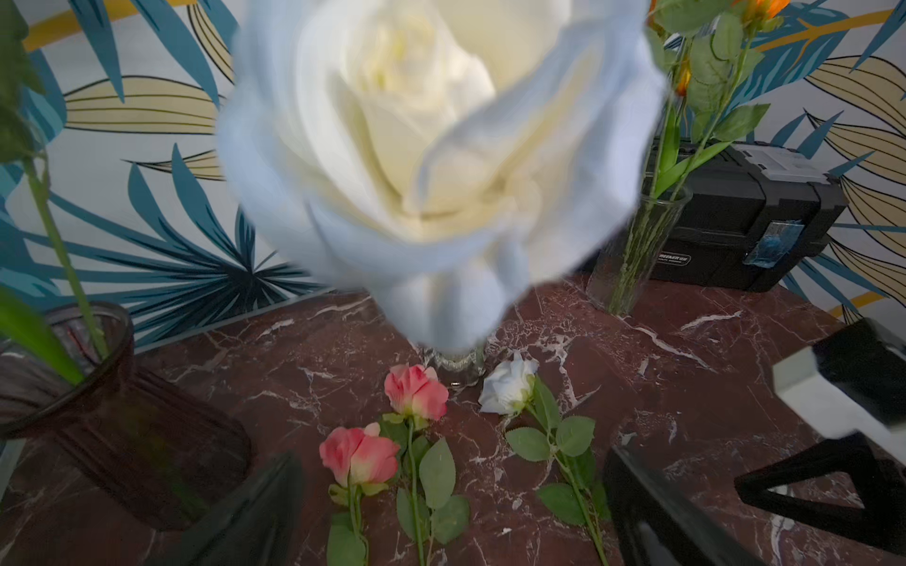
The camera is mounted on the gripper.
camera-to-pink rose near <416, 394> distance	377 mm.
